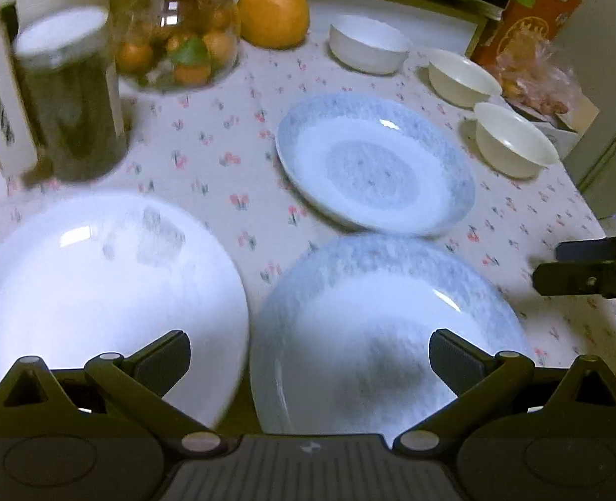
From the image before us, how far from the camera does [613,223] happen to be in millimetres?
915

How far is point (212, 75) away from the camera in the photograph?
0.331 m

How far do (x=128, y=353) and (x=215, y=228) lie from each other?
10.1cm

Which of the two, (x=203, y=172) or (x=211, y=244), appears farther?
(x=203, y=172)

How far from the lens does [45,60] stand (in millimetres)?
153

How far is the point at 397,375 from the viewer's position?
7.92 inches

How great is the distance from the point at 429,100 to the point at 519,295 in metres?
0.270

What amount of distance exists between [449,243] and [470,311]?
70 millimetres

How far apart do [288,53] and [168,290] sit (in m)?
0.339

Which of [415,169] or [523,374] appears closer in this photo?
[523,374]

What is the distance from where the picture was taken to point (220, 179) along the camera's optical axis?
0.268 meters

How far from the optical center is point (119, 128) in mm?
241

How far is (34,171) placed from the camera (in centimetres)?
23.7

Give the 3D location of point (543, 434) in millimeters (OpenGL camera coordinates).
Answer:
(44, -35, -53)

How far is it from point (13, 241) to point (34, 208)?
5.6cm

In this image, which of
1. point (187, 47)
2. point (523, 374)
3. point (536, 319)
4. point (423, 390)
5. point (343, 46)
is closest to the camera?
point (523, 374)

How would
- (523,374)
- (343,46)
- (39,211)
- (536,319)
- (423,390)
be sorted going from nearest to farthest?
(523,374)
(423,390)
(39,211)
(536,319)
(343,46)

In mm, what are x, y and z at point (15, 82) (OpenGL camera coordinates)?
(-181, 102, -156)

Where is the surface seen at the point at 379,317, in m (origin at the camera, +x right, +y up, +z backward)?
(0.044, -0.041, -0.221)

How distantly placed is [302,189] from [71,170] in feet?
0.568

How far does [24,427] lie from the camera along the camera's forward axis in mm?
51

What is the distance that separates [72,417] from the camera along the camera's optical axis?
5.8cm

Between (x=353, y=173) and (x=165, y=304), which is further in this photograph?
(x=353, y=173)
